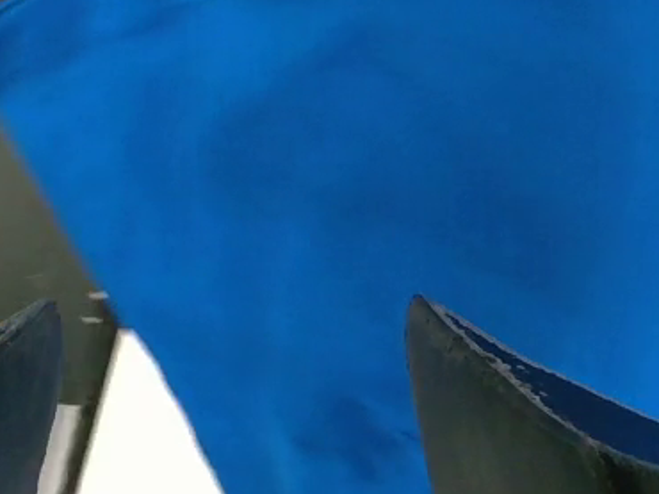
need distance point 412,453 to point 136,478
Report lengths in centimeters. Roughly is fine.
10
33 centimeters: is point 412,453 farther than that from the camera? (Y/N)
N
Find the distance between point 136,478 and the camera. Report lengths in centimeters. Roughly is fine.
25
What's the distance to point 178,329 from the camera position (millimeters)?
214
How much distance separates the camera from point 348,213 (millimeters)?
194
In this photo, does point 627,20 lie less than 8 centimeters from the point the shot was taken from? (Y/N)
N
